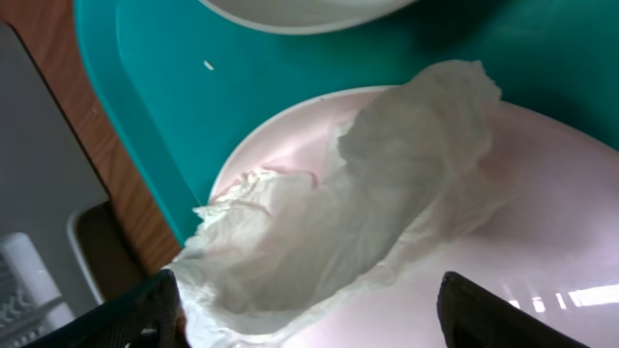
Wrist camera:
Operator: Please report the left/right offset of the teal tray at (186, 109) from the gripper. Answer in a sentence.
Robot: The sideways correction needed to align the end effector with the teal tray at (186, 109) is 2.6 inches to the left.
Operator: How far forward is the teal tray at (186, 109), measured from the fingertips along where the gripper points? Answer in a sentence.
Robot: Along where the gripper points, the separation between its tips and the teal tray at (186, 109) is 3.8 inches.
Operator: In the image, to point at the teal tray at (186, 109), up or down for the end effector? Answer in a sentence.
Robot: Going by the hand-eye camera, the hand must shift toward the teal tray at (186, 109) up.
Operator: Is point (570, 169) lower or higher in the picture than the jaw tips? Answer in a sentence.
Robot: In the picture, point (570, 169) appears higher than the jaw tips.
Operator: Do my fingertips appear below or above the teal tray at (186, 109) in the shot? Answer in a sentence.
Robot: The fingertips appear below the teal tray at (186, 109) in the shot.
